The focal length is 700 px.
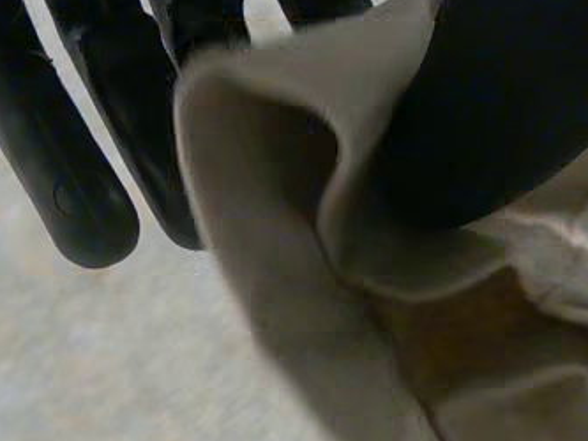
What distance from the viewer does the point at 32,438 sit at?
69.6 cm

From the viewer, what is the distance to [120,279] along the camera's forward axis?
0.724 m

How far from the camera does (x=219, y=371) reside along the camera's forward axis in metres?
0.731

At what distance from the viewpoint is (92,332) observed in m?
0.715

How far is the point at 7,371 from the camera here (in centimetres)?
69.8

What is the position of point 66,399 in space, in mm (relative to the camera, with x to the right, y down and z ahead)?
(-236, 186, 704)

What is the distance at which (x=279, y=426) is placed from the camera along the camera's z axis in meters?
0.735

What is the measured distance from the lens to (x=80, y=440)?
2.305ft

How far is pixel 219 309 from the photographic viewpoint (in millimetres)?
739

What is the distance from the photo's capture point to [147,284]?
728mm
